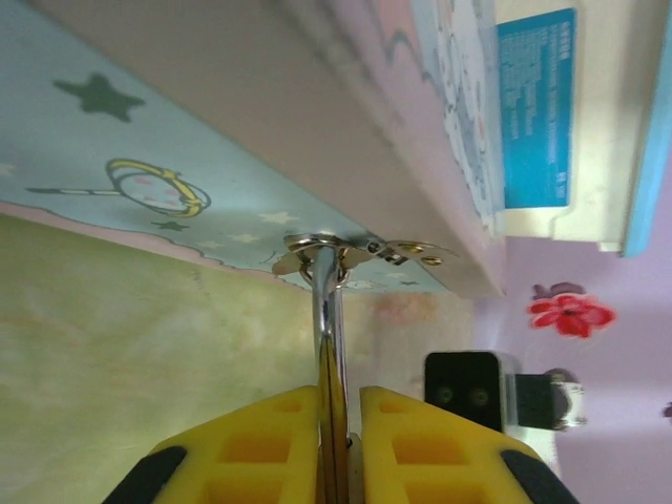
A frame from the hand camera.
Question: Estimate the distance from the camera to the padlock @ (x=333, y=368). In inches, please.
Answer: 2.9 inches

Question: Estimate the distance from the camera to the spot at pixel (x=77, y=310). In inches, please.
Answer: 3.5 inches

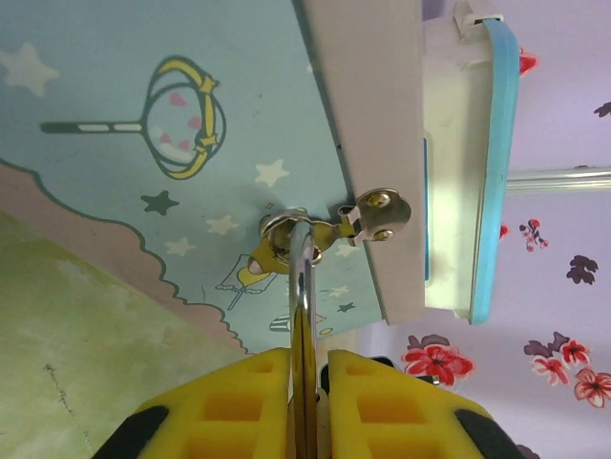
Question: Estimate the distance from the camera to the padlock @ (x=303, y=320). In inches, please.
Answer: 3.1 inches

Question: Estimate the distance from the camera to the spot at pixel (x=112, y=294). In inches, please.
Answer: 5.6 inches

